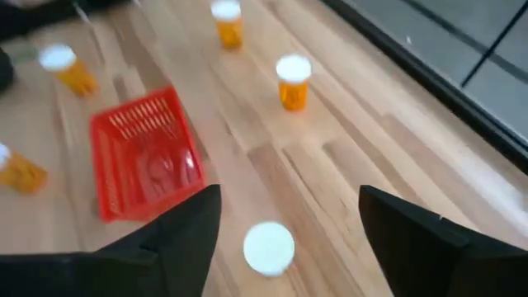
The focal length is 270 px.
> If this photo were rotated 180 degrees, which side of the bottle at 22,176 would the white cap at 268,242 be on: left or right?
left
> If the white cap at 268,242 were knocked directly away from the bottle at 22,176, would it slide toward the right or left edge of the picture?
right
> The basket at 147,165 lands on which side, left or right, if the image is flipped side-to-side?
right
